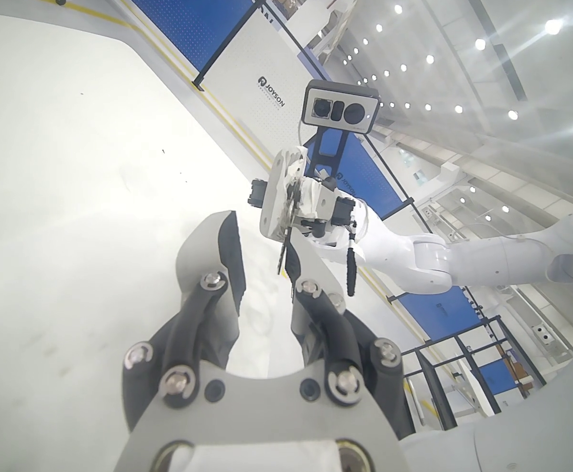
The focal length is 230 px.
Q: Is the spot at (x=420, y=289) more distant from the camera than 19 cm? Answer yes or no.
A: yes
Q: Is the spot at (x=413, y=57) less than 1000 cm away from where the picture was taken? Answer yes or no.
A: yes
Q: is the spot at (x=253, y=171) further away than 700 cm from cam
Answer yes or no.
A: no
Q: How far away from the viewer does the spot at (x=115, y=412) sit, in cm?
A: 15 cm
Q: What's the depth to the spot at (x=141, y=43), in cm?
A: 215 cm
